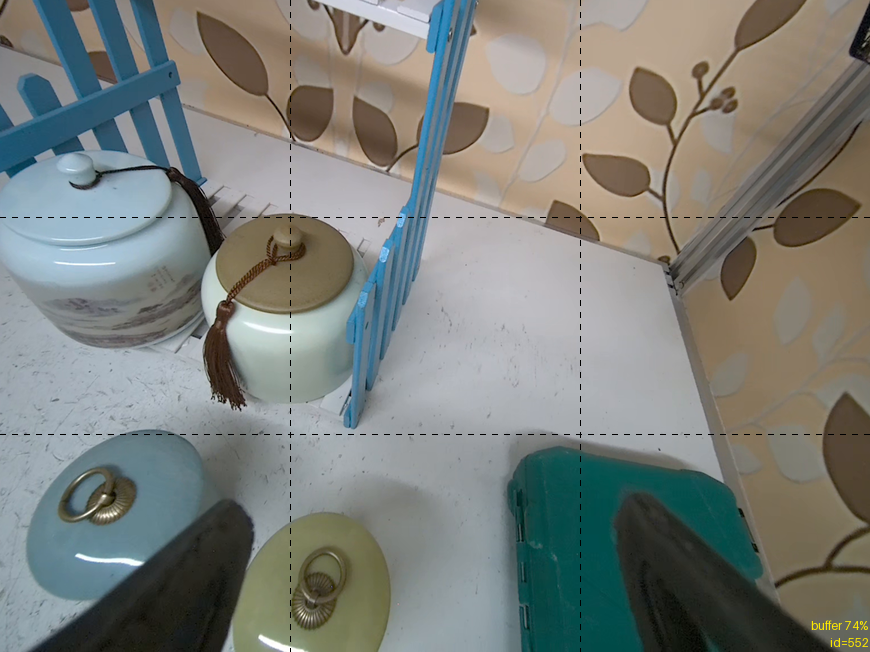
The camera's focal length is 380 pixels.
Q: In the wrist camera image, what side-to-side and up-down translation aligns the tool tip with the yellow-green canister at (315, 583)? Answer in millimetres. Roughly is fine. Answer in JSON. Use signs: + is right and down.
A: {"right_mm": -60, "down_mm": 122}
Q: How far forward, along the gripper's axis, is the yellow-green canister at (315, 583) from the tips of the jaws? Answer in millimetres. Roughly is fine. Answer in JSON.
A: {"result_mm": 54}
